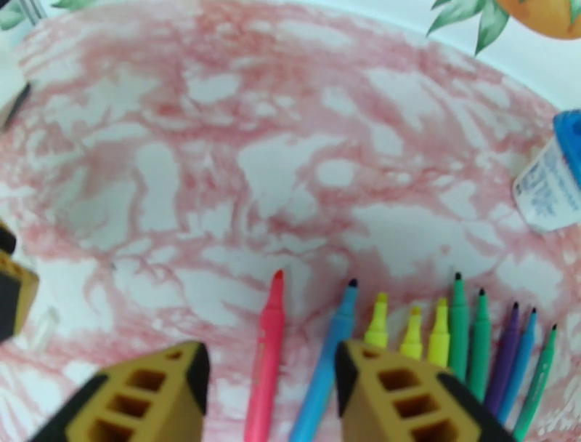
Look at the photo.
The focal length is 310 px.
I need to know: is the point at (90,181) nearer the camera than the pink pen @ (267,349) is?
a. Yes b. No
Answer: b
Give an estimate of the distance between the pens @ (436,334) and the pink pen @ (267,349).
a. 11.4 centimeters b. 24.5 centimeters c. 5.3 centimeters
Answer: a
Which would the camera see as farther away: the point at (81,54) or the pens @ (436,334)?
a. the point at (81,54) b. the pens @ (436,334)
Answer: a
how far away is the pen caps @ (274,288) from the camera in this shot
a. 8.6 centimeters b. 3.9 centimeters c. 1.8 centimeters d. 18.9 centimeters
Answer: d
